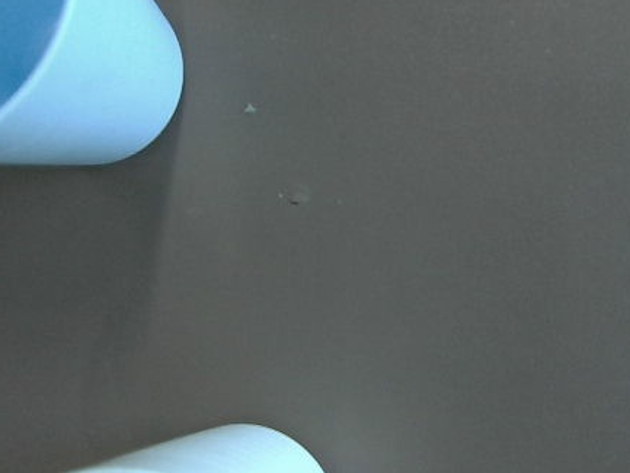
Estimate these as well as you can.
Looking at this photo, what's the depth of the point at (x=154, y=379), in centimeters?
Approximately 21.6 centimeters.
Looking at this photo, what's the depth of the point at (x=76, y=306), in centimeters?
Approximately 22.2 centimeters.
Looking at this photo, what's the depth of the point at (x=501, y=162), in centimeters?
Approximately 19.9 centimeters.
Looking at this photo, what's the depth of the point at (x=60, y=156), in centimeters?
Approximately 18.1 centimeters.
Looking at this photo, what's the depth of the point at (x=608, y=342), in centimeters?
Approximately 19.1 centimeters.
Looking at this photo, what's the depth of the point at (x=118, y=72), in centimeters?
Approximately 16.6 centimeters.
